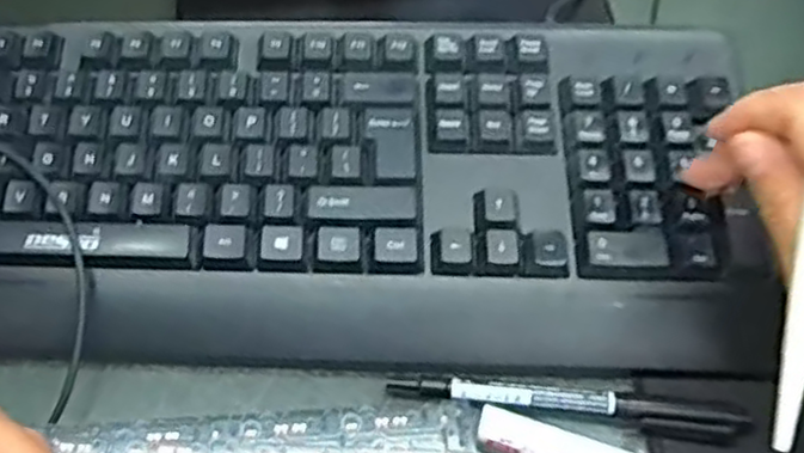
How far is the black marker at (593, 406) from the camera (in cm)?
33.3
